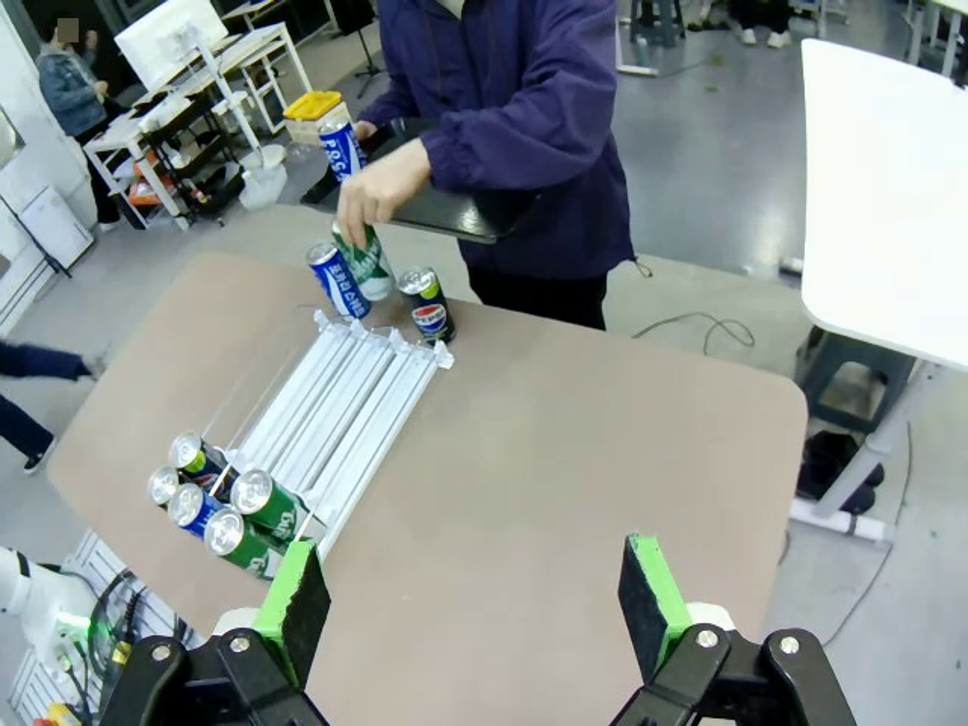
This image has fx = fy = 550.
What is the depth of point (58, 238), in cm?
293.6
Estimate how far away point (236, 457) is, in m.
0.72
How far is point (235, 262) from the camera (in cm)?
103.1
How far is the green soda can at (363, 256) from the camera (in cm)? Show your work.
True size ≈ 5.2 cm
Endpoints: (348, 264), (382, 247)
Size in the image = sqrt((382 - 348)^2 + (264 - 247)^2) = 38 px
Depth = focal length * true size / size in the image = 550 * 5.2 / 38 = 75.3 cm
